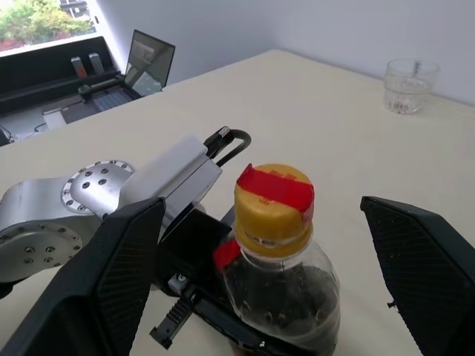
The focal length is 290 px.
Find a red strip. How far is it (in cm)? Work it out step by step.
Position in the image: (295, 194)
Edge pixels: (243, 172), (312, 201)
Size in pixels = √((312 − 243)² + (201 − 172)²) = 75 px
Physical size ≈ 2.8 cm
Distance = focal length × physical size / size in pixels = 290 × 2.8 / 75 = 10.8 cm
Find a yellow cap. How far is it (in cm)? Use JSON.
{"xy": [272, 229], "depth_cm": 9.8}
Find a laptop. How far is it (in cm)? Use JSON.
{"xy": [151, 55], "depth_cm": 100.5}
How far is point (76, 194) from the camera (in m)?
0.216
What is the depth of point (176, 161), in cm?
14.5
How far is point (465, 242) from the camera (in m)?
0.067
